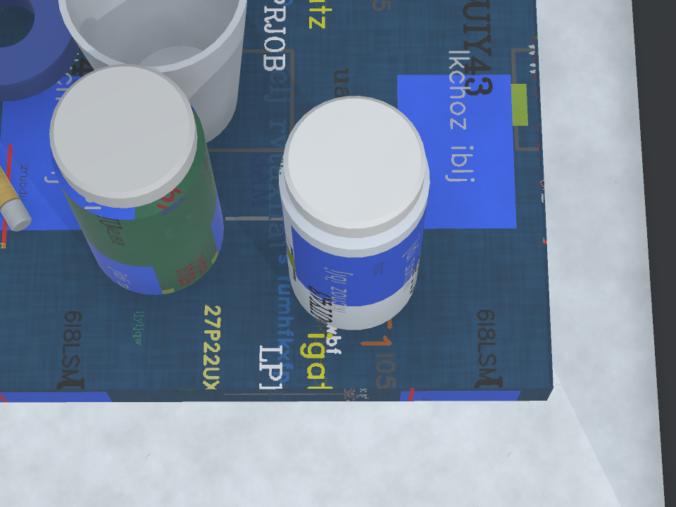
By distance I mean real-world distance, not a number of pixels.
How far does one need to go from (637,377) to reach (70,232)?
3.339ft

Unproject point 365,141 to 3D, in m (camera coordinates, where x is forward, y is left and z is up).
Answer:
(0.625, -0.011, 0.043)

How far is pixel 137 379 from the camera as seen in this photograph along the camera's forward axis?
0.744 m

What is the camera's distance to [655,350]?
1676mm

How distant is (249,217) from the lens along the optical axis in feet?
2.521

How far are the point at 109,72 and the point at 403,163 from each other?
12.7 centimetres

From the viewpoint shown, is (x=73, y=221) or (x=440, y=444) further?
(x=440, y=444)

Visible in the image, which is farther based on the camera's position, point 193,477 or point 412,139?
point 193,477

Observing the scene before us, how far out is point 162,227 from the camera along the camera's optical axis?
0.669m

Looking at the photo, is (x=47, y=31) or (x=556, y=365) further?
(x=556, y=365)

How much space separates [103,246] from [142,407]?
3.245ft

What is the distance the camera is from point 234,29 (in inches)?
26.58

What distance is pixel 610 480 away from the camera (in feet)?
5.381

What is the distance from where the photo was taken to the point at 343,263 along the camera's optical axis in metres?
0.651

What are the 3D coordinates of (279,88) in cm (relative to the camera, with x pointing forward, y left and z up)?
(78.9, 2.8, 8.1)

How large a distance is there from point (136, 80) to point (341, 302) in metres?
0.135

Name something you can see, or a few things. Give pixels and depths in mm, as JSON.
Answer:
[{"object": "jar", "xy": [138, 177], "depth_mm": 635}]

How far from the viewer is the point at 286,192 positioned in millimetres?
637
